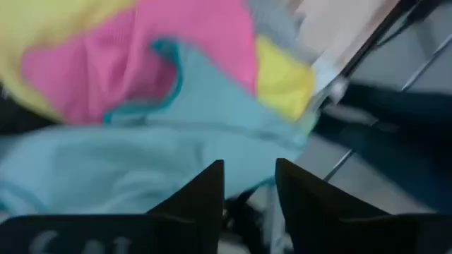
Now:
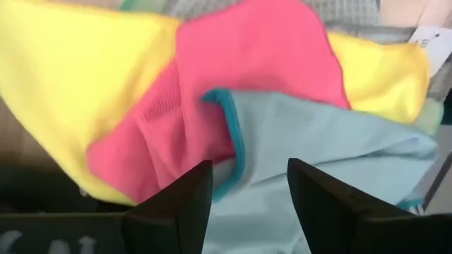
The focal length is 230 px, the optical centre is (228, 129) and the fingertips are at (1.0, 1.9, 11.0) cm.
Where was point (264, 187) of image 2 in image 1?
[172, 130]
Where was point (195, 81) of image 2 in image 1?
[147, 29]
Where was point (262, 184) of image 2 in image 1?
[170, 126]
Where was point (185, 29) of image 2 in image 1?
out of view
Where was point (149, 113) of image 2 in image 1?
[101, 41]
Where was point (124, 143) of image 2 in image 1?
[66, 59]
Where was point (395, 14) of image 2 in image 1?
[308, 43]
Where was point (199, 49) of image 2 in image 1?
[157, 8]
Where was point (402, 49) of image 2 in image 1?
[303, 71]
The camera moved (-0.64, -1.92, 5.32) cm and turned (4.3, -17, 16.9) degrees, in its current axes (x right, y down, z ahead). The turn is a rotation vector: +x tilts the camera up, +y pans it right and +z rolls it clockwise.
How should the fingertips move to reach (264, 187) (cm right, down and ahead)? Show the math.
In image 1: (172, 130)
Lens distortion: small
Corrected for the turn = (172, 130) rotated by (-4.3, 17, -16.9) degrees = (245, 153)
Parallax in y = 153 - 187 = -34 px
Pixels from centre = 153 - 129 = 24 px
Depth = (focal length * move down - pixels from centre * move ahead) / parallax = (230 * (-1.92) - 24 * 5.32) / (-34) = (-441.6 - 127.68) / (-34) = -569.28 / (-34) = 16.7 cm
Right of the camera = (x - centre x) * depth / focal length = (264 - 228) * 16.7 / 230 = 2.6 cm
Down from the camera = (y - centre y) * depth / focal length = (187 - 129) * 16.7 / 230 = 4.2 cm
From the fingertips = (right, down, depth) - fingertips = (2.6, 4.2, 16.7) - (1.0, 1.9, 11.0) = (1.6, 2.3, 5.7) cm
Between the fingers? no
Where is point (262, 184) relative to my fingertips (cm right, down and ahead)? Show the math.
In image 1: (170, 126)
Lens distortion: small
Corrected for the turn = (170, 126) rotated by (-4.3, 17, -16.9) degrees = (243, 150)
Parallax in y = 150 - 184 = -34 px
Pixels from centre = 150 - 129 = 21 px
Depth = (focal length * move down - pixels from centre * move ahead) / parallax = (230 * (-1.92) - 21 * 5.32) / (-34) = (-441.6 - 111.72) / (-34) = -553.32 / (-34) = 16.3 cm
Right of the camera = (x - centre x) * depth / focal length = (262 - 228) * 16.3 / 230 = 2.4 cm
Down from the camera = (y - centre y) * depth / focal length = (184 - 129) * 16.3 / 230 = 3.9 cm
From the fingertips = (right, down, depth) - fingertips = (2.4, 3.9, 16.3) - (1.0, 1.9, 11.0) = (1.4, 2.0, 5.3) cm
Between the fingers? no
